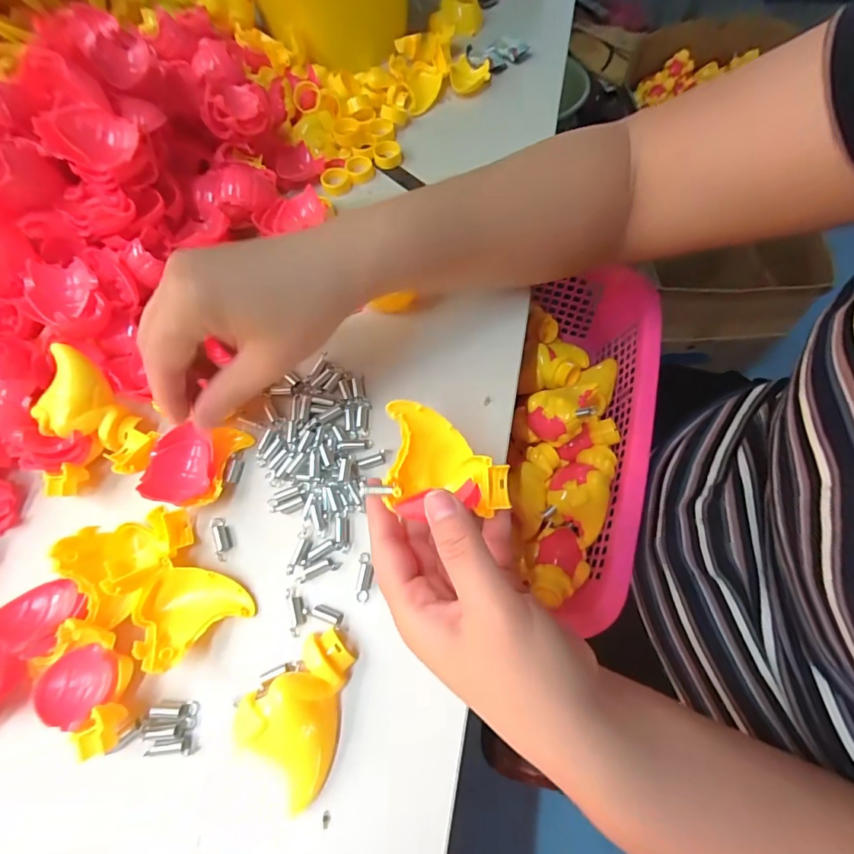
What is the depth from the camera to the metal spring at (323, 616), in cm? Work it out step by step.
Edges: (308, 608), (344, 624)
Actual size parallel to the image plane ≈ 2.3 cm
Size in pixels = √((344 − 308)² + (624 − 608)²) = 39 px
Focal length ≈ 430 px
Distance from the camera = focal length × actual size ÷ size in pixels = 430 × 2.3 ÷ 39 = 25.4 cm
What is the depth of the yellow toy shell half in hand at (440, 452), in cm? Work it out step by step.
Edges: (383, 478), (507, 478)
Actual size parallel to the image plane ≈ 6.8 cm
Size in pixels = 507 − 383 = 124 px
Distance from the camera = focal length × actual size ÷ size in pixels = 430 × 6.8 ÷ 124 = 23.6 cm
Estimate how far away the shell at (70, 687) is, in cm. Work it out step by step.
Edges: (40, 719), (114, 652)
Actual size parallel to the image plane ≈ 5.4 cm
Size in pixels = √((114 − 40)² + (719 − 652)²) = 100 px
Distance from the camera = focal length × actual size ÷ size in pixels = 430 × 5.4 ÷ 100 = 23.2 cm
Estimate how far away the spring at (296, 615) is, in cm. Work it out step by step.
Edges: (292, 588), (297, 635)
Actual size parallel to the image plane ≈ 2.8 cm
Size in pixels = √((297 − 292)² + (635 − 588)²) = 47 px
Distance from the camera = focal length × actual size ÷ size in pixels = 430 × 2.8 ÷ 47 = 25.6 cm
